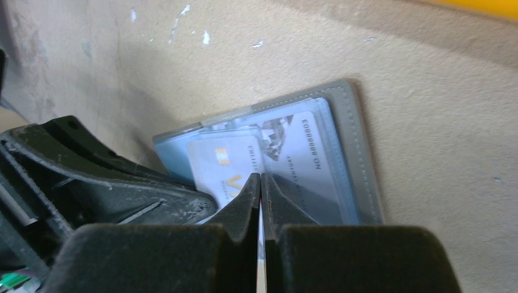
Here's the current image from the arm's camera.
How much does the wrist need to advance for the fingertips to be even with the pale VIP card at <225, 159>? Approx. 16 millimeters
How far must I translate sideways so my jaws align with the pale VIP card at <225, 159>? 22 millimeters to the left
